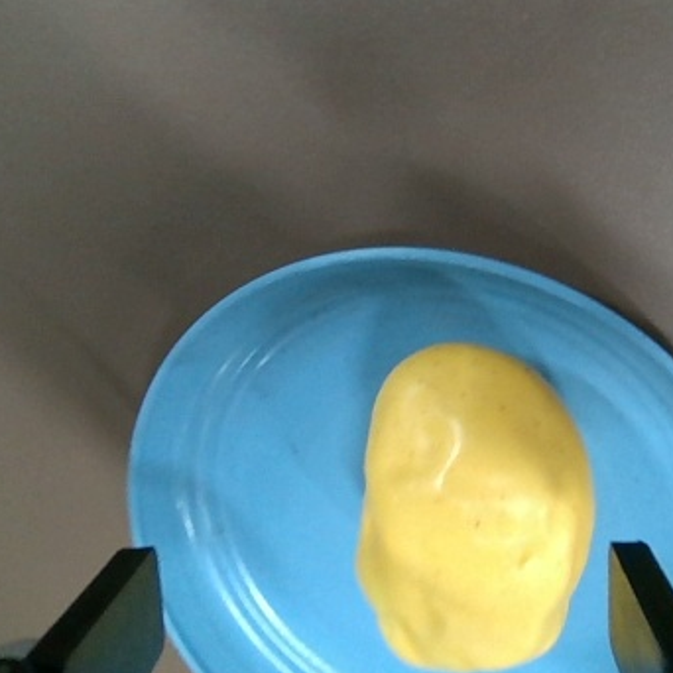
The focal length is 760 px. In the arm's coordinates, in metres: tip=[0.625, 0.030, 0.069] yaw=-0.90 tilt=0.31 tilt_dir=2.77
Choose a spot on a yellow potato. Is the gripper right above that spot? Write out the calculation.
Yellow potato: at (477, 516)
Going straight down, the gripper lands at: (414, 506)
Error right in the image: about 0.015 m
Error up in the image: about 0.000 m
Image right, in the arm's axes = (cos(yaw), sin(yaw)) = (cos(-0.90), sin(-0.90)) = (0.622, -0.783)
Image up, in the arm's axes = (-sin(yaw), cos(yaw)) = (0.783, 0.622)
Move = error right * image right + error up * image up = 0.015 * (0.622, -0.783) + 0.000 * (0.783, 0.622) = (0.009, -0.012) m
Target = tip + move = (0.625, 0.030) + (0.009, -0.012) = (0.634, 0.018) m
Distance to move = sqrt(0.009^2 + (-0.012)^2) = 0.015 m
Lined up (within 0.02 m)? 0.015 < 0.02, so yes
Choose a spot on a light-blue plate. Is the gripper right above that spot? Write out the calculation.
Light-blue plate: at (248, 435)
Going straight down, the gripper lands at: (414, 506)
Error right in the image: about -0.069 m
Error up in the image: about -0.012 m (as if seen from straight overhead; perspective puts the point's pixel above the landing spot)
Image right, in the arm's axes = (cos(yaw), sin(yaw)) = (cos(-0.90), sin(-0.90)) = (0.622, -0.783)
Image up, in the arm's axes = (-sin(yaw), cos(yaw)) = (0.783, 0.622)
Move = error right * image right + error up * image up = -0.069 * (0.622, -0.783) + (-0.012) * (0.783, 0.622) = (-0.052, 0.047) m
Target = tip + move = (0.625, 0.030) + (-0.052, 0.047) = (0.573, 0.077) m
Distance to move = sqrt((-0.052)^2 + 0.047^2) = 0.070 m
Lined up (within 0.02 m)? 0.070 >= 0.02, so no
